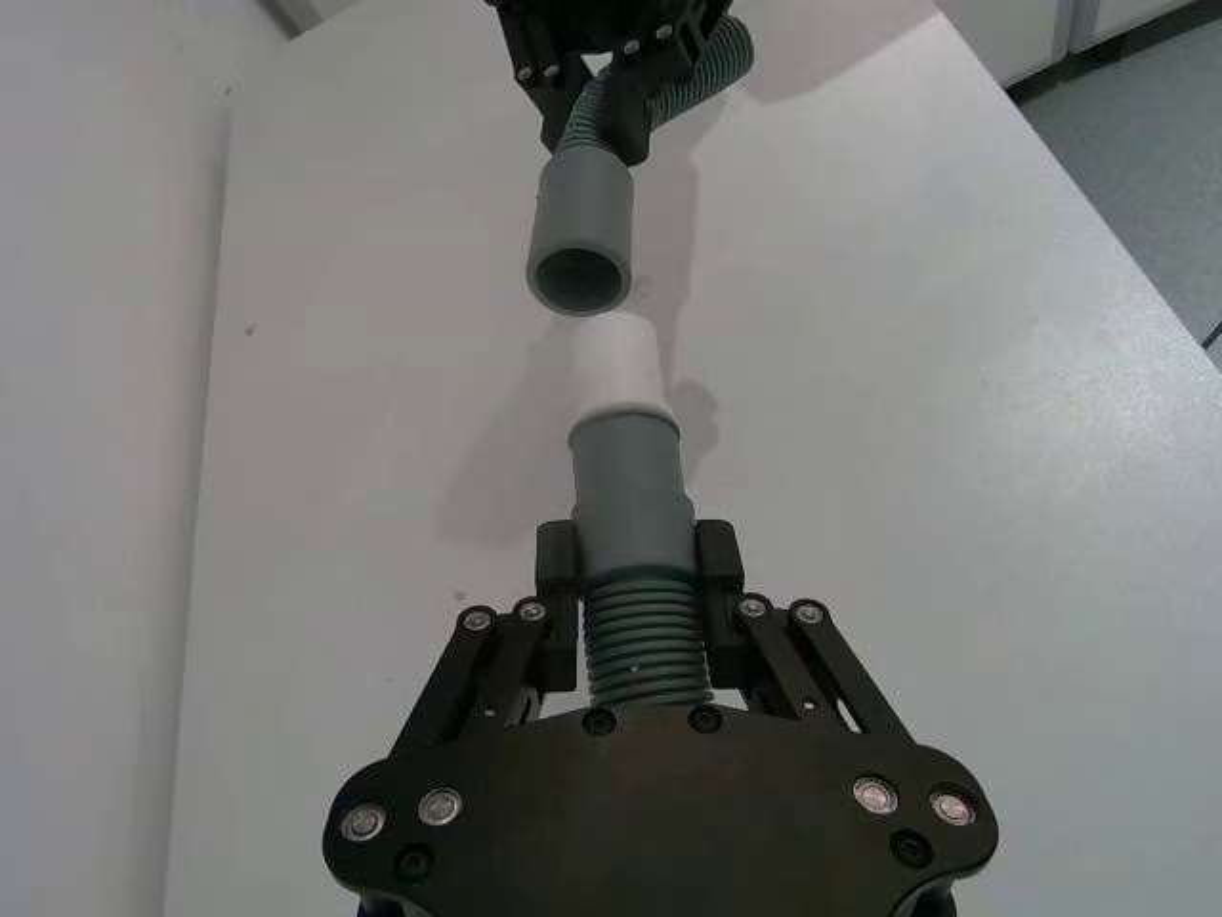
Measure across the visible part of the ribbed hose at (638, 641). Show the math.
Physical size: about 2.2 cm
Endpoints: (587, 644), (702, 638)
Size in the image = sqrt((702 - 587)^2 + (644 - 638)^2) = 115 px
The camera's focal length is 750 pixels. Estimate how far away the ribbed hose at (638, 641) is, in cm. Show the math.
Depth = focal length * physical size / size in the image = 750 * 2.2 / 115 = 14.3 cm
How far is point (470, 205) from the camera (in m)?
0.520
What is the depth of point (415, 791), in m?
0.098
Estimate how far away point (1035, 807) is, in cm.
24.9
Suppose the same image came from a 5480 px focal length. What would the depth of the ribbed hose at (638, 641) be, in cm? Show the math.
Depth = focal length * physical size / size in the image = 5480 * 2.2 / 115 = 104.8 cm
